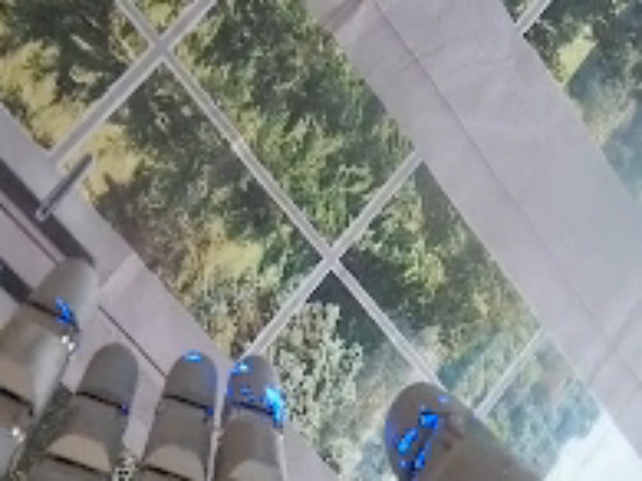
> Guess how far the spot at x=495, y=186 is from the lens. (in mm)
685
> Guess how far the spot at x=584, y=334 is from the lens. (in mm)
718
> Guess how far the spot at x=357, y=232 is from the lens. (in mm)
622
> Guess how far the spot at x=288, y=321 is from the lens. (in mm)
588
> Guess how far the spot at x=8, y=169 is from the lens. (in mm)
497
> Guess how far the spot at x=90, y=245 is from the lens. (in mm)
519
